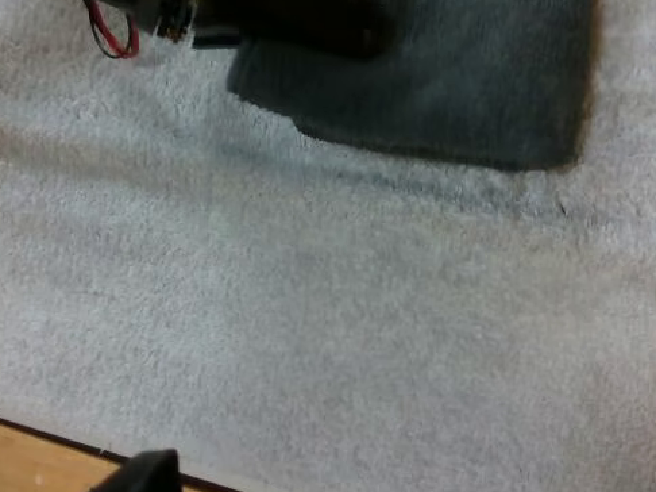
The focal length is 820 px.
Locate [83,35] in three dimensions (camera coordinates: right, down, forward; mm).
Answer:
(-136, -117, 474)

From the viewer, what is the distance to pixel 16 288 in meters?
0.469

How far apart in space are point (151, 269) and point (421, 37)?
182 mm

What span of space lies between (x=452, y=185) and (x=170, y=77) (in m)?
0.170

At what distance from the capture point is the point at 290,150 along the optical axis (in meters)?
0.410

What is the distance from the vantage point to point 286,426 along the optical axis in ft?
1.283

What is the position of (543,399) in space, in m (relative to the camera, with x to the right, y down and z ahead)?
(0.091, 0.065, 0.343)

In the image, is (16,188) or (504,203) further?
(16,188)

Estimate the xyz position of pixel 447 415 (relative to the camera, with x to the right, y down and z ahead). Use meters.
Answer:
(0.053, 0.075, 0.359)

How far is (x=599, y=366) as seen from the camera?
33.4cm

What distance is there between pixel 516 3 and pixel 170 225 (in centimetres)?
20.4

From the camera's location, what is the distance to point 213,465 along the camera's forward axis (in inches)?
15.89

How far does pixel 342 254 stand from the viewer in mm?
391

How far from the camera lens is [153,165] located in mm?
443

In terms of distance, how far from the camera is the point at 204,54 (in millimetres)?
438

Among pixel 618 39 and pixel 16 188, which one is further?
pixel 16 188

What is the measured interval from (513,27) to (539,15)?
1.2cm

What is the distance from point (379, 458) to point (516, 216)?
0.409 ft

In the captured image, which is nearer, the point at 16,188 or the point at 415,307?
the point at 415,307

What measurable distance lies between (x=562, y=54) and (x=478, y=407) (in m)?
0.155

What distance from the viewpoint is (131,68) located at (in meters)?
0.457
